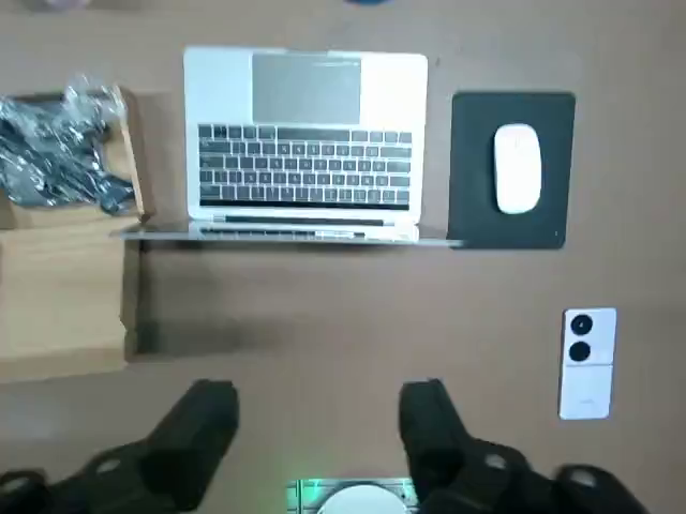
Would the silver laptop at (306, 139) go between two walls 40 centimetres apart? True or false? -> True.
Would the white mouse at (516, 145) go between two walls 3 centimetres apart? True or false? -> False.
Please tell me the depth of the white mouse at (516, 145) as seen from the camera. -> 52.4 centimetres.
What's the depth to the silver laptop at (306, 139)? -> 53.0 centimetres.
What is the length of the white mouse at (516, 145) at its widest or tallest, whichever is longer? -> 11.4 centimetres.
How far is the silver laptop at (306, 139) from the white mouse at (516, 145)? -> 26.7 centimetres.
